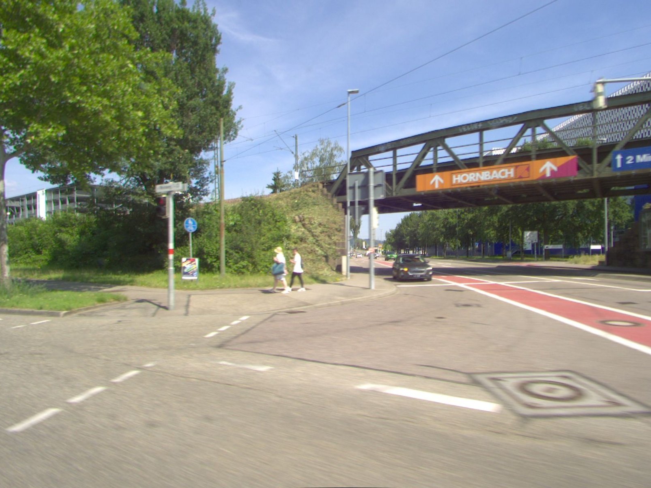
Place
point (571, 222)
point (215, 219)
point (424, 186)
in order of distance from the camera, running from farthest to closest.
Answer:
point (571, 222) > point (215, 219) > point (424, 186)

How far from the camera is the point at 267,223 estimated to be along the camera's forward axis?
25444 mm

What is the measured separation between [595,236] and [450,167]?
1439 inches

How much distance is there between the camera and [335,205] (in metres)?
29.0

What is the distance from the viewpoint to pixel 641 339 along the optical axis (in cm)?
648

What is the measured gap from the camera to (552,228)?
50.2 metres

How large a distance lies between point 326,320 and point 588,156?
1960 cm

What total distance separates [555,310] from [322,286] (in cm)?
876

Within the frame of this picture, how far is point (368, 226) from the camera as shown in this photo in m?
15.6

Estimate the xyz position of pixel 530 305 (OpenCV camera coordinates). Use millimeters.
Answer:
(5752, 1643, 10903)

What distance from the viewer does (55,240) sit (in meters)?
36.5

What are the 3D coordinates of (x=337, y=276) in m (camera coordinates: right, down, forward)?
(0.61, 1.58, 19.94)

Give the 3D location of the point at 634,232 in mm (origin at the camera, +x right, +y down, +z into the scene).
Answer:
(23103, -881, 28837)

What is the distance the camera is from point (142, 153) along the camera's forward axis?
52.2 ft

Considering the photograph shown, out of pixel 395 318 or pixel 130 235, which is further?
pixel 130 235

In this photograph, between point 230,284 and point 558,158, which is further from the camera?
point 558,158

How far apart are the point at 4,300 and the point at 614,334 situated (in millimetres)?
15065

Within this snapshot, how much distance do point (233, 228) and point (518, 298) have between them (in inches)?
678

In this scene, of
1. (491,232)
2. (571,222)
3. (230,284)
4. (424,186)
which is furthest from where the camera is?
(491,232)

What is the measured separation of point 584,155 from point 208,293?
66.9 feet

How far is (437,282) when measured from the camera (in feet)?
66.0

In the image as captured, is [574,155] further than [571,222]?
No

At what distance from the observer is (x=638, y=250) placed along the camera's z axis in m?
28.5
